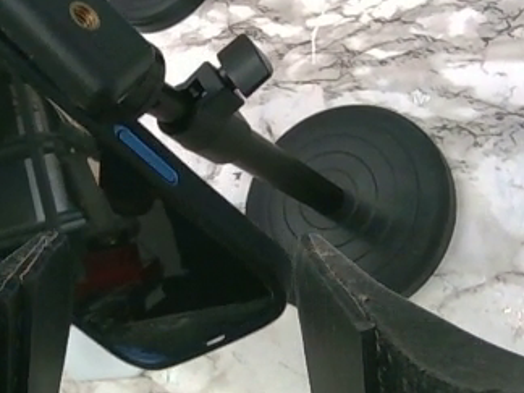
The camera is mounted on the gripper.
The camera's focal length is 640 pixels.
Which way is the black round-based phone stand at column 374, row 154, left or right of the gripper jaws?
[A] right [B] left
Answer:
A
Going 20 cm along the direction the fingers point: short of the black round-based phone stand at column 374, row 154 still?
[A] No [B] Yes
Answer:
A
